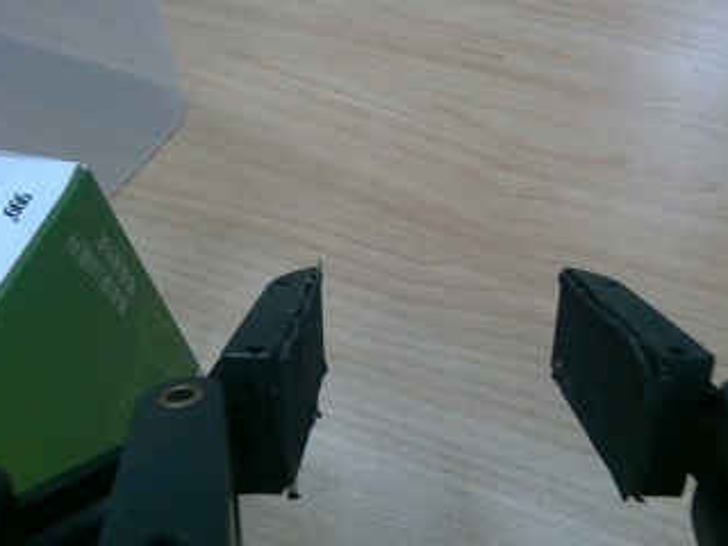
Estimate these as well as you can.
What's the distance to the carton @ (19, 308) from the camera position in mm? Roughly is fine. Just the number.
81
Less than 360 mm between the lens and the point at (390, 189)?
yes
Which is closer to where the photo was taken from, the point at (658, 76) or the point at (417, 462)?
point at (417, 462)
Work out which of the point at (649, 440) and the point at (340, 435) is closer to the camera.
point at (649, 440)
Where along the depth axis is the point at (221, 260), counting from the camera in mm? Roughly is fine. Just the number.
194
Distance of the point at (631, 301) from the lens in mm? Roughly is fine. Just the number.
83
